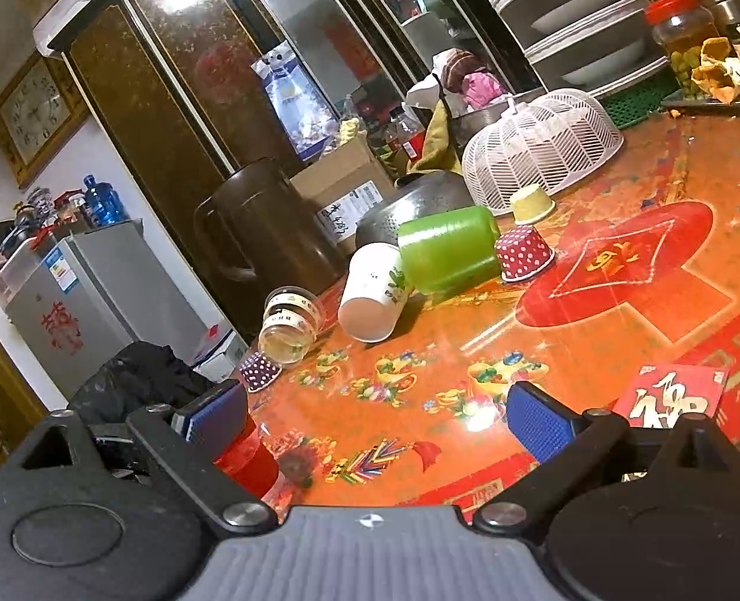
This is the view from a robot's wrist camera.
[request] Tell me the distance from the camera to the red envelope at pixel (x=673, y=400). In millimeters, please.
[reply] 150
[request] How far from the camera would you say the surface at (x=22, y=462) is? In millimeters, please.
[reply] 63
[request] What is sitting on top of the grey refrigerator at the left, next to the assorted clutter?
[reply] A blue plastic bottle is on top of the refrigerator.
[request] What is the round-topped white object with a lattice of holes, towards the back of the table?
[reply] A mesh food cover
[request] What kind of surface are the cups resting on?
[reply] A table with a colourful orange-red festive covering
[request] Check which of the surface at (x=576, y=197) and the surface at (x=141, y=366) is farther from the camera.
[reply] surface at (x=141, y=366)
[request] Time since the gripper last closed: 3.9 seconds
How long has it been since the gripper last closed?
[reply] It has been 3.9 seconds since the gripper last closed.
